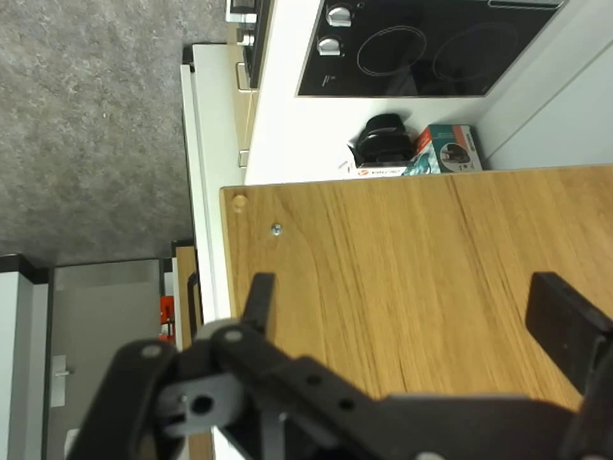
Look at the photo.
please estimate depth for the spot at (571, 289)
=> 5.5 in.
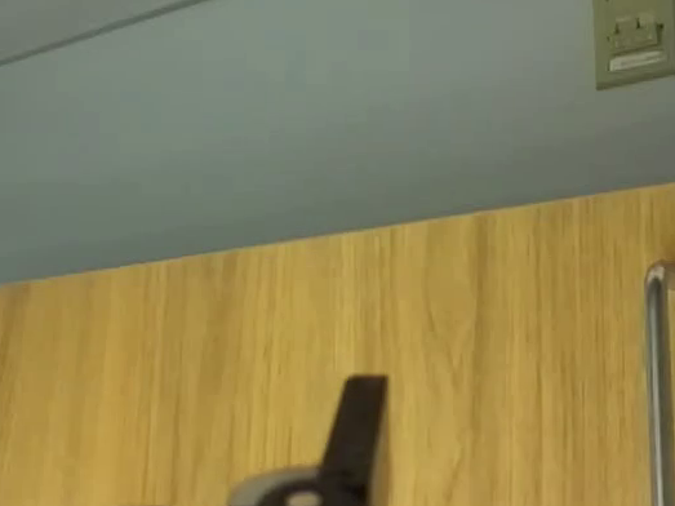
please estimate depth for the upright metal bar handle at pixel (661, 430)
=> 12.1 in.
